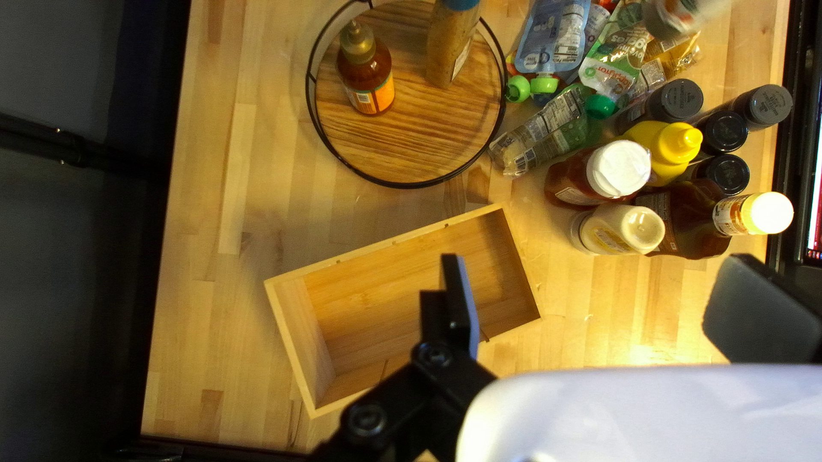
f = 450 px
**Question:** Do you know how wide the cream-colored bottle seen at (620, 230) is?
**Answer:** 5.5 cm

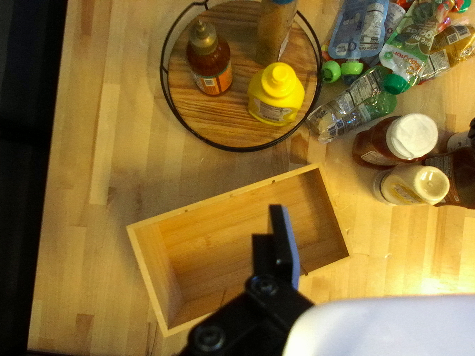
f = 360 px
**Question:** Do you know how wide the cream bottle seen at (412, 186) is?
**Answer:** 5.3 cm

